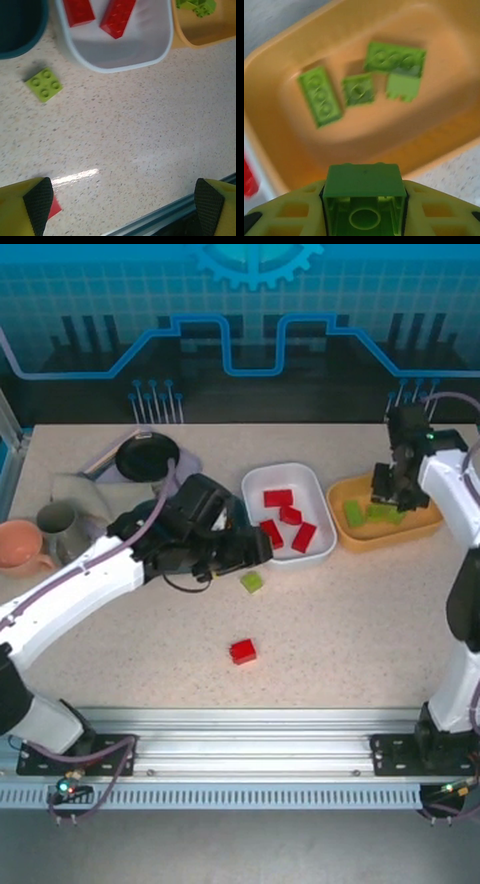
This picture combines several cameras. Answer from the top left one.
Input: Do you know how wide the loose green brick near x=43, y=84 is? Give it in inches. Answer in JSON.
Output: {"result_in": 1.3}
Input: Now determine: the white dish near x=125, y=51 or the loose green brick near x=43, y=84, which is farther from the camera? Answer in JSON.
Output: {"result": "white dish"}
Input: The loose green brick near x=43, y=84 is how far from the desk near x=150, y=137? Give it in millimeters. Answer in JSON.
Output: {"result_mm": 213}
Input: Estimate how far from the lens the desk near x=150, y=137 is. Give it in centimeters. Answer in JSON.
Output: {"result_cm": 36.0}
